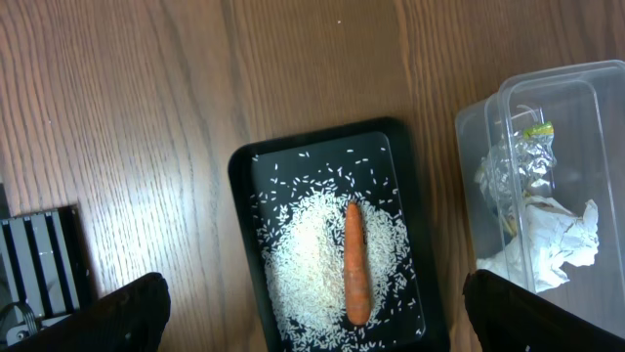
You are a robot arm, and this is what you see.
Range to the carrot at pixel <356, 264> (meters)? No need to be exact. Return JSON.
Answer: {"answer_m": 0.35}
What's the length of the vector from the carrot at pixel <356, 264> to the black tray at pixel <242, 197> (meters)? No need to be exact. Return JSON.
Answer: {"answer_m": 0.14}
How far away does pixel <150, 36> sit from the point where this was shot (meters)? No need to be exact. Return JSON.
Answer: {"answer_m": 0.34}
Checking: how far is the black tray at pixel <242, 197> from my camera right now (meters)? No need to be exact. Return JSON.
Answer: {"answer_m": 0.35}
